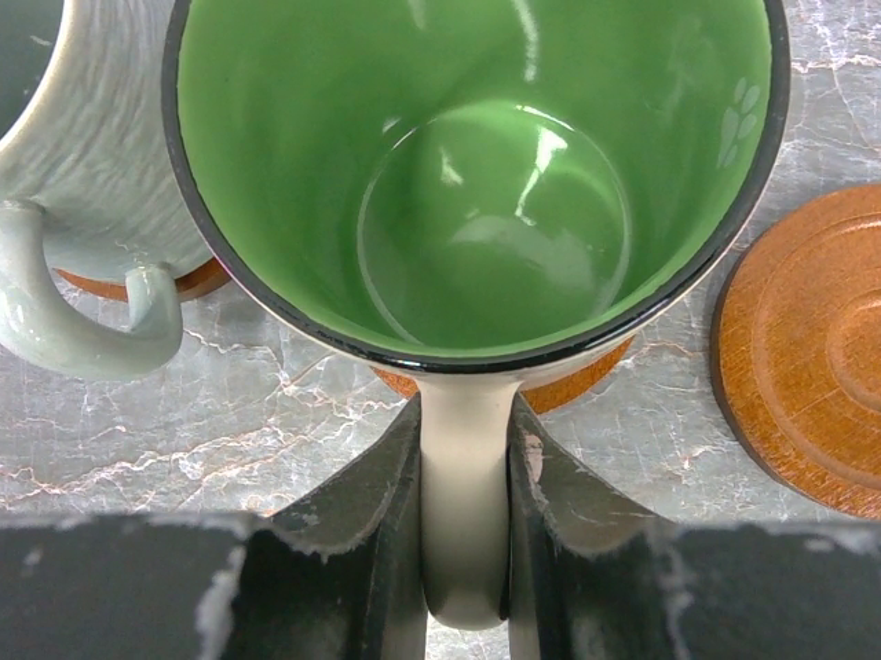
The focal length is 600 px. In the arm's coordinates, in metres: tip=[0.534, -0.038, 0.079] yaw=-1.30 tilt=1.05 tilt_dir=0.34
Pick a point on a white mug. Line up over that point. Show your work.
White mug: pixel (25, 161)
Where the gripper would land: (467, 406)
Offset right in the image ≈ -0.101 m
Offset up in the image ≈ 0.056 m
Image right, in the arm's axes = (cos(yaw), sin(yaw)) = (cos(-1.30), sin(-1.30)) = (0.267, -0.964)
Image up, in the arm's axes = (-sin(yaw), cos(yaw)) = (0.964, 0.267)
Move = offset right · image right + offset up · image up = -0.101 · (0.267, -0.964) + 0.056 · (0.964, 0.267) = (0.027, 0.112) m
Goal = tip + move = (0.534, -0.038) + (0.027, 0.112) = (0.561, 0.074) m
Length of the move = √(0.027² + 0.112²) = 0.115 m
Lined up before the move (within 0.02 m)? 0.115 ≥ 0.02, so no
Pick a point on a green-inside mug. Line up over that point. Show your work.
Green-inside mug: pixel (471, 168)
Where the gripper would land: (467, 406)
Offset right in the image ≈ 0.000 m
Offset up in the image ≈ 0.065 m
Image right, in the arm's axes = (cos(yaw), sin(yaw)) = (cos(-1.30), sin(-1.30)) = (0.267, -0.964)
Image up, in the arm's axes = (-sin(yaw), cos(yaw)) = (0.964, 0.267)
Move = offset right · image right + offset up · image up = 0.000 · (0.267, -0.964) + 0.065 · (0.964, 0.267) = (0.063, 0.017) m
Goal = tip + move = (0.534, -0.038) + (0.063, 0.017) = (0.597, -0.021) m
Length of the move = √(0.063² + 0.017²) = 0.065 m
Lined up before the move (within 0.02 m)? 0.065 ≥ 0.02, so no
